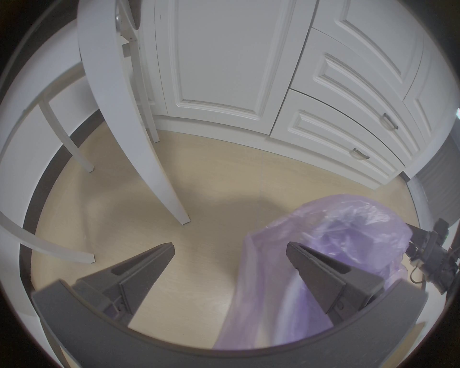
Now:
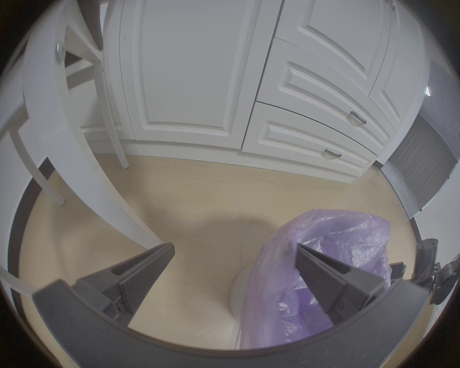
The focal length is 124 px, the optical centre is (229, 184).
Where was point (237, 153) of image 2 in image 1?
[266, 138]
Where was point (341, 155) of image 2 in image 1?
[369, 157]
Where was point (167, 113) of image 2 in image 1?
[201, 92]
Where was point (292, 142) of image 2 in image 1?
[322, 134]
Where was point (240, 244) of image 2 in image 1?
[256, 225]
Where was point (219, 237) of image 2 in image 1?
[238, 215]
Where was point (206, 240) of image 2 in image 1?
[225, 216]
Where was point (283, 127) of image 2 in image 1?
[314, 118]
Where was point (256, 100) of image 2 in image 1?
[290, 88]
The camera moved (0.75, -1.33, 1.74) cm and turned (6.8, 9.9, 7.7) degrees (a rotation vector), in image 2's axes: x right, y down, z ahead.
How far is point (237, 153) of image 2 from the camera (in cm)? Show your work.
Match in image 1: (266, 138)
Lens distortion: small
Without the rotation = (266, 138) rotated by (-6.8, -9.9, -7.7) degrees = (238, 152)
Shift in x = 238 - 237 = 1 px, too small to triangulate
Estimated depth ≈ 46.9 cm
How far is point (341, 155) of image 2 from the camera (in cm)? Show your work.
Match in image 1: (369, 157)
Lens distortion: too large to triangulate
Estimated depth ≈ 44.5 cm
